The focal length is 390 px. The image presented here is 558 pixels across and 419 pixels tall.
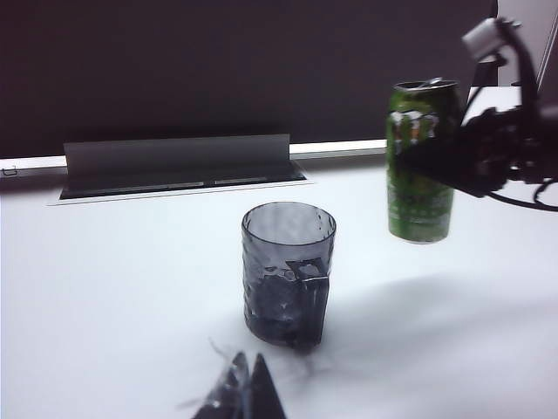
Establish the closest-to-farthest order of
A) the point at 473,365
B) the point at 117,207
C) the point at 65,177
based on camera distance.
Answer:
the point at 473,365 < the point at 117,207 < the point at 65,177

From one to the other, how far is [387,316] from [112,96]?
521mm

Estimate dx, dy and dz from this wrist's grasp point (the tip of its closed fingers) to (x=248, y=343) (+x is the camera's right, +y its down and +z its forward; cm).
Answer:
(-2.3, 7.2, 23.3)

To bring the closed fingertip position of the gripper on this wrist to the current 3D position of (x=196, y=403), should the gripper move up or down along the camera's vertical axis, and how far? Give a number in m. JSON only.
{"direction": "down", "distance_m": 0.096}

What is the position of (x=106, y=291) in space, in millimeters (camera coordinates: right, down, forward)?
(-172, 78, 381)

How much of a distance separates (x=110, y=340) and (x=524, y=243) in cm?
48.0

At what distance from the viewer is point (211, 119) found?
26.85 inches

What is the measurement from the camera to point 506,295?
402mm

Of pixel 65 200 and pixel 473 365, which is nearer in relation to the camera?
pixel 473 365

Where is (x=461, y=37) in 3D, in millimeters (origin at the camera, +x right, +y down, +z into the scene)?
(337, -332, 765)

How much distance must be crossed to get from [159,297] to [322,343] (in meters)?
0.160

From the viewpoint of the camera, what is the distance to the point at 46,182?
2.001ft

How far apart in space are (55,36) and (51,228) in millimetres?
281

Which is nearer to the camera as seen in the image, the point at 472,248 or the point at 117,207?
the point at 472,248

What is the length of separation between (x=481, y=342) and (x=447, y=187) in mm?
136

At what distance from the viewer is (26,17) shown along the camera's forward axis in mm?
539

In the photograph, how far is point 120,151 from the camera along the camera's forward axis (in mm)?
628

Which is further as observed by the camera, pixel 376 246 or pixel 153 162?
pixel 153 162

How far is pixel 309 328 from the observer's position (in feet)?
1.051

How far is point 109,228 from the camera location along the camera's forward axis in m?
0.491

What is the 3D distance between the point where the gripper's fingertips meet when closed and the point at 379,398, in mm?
227

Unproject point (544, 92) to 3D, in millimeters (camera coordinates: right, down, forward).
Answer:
(590, -271, 908)

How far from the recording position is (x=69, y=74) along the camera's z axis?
0.587 m

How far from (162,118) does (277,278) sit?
0.456 m

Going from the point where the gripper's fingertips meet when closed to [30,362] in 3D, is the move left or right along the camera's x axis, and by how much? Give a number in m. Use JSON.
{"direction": "left", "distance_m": 0.185}

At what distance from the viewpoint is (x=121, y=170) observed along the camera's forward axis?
0.640m

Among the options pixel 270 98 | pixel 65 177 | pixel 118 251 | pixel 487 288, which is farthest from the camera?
pixel 270 98
